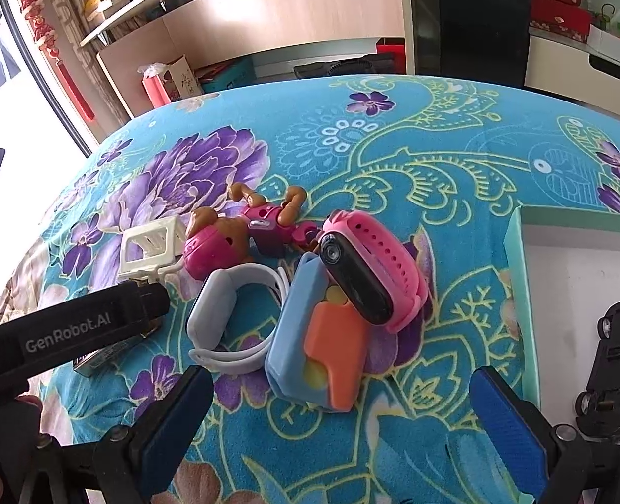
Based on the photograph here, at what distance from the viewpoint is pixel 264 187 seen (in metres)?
0.22

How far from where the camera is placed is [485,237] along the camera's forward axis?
0.16 m

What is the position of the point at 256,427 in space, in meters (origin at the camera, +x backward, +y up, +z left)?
(-0.124, -0.081, 0.027)

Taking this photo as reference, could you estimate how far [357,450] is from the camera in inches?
4.30

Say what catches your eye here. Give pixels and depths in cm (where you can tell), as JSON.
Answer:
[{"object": "white watch", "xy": [225, 316], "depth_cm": 15.2}, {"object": "black toy car", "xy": [619, 352]}, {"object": "pink watch", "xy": [375, 272], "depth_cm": 11.9}]

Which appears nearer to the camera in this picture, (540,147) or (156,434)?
(156,434)

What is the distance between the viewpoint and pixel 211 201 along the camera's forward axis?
0.760 feet

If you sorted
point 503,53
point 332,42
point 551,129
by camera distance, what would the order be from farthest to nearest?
point 332,42, point 503,53, point 551,129

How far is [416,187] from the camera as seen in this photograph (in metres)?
0.19

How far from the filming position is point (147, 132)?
369mm

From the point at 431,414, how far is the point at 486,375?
3.7 cm

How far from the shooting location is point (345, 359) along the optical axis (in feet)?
0.40

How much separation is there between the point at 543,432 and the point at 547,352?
2.95 inches

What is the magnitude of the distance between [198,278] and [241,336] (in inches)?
1.57

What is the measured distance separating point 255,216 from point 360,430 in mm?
125

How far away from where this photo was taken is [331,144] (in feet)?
0.75

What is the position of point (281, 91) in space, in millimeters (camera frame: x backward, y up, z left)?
(-323, 189, 37)

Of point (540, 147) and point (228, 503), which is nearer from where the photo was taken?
point (228, 503)
